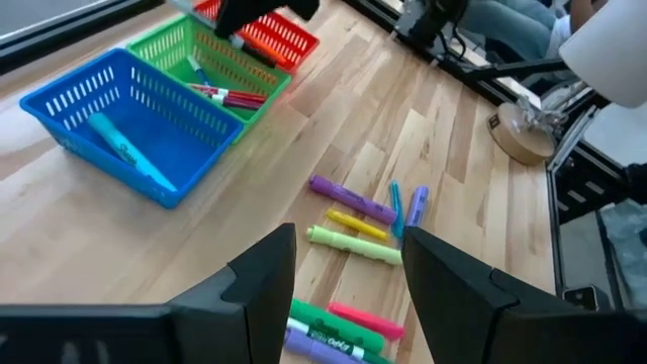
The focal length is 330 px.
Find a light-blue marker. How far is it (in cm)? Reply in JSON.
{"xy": [99, 121], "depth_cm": 32.6}
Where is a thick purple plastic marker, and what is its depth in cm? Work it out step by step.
Pixel: (321, 186)
Endpoints: (309, 179), (394, 219)
Span in pixels = √((394 − 309)² + (219 − 179)²) = 94 px
Actual span ≈ 12.0 cm
Depth = focal length × actual span ÷ span in pixels = 330 × 12.0 ÷ 94 = 42.1 cm
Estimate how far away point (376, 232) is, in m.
0.41
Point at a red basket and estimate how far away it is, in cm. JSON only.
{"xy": [273, 29], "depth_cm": 49.5}
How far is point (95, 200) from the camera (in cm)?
30.4
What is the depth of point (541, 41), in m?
1.79
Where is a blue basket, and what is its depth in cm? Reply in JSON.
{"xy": [178, 127], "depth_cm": 37.6}
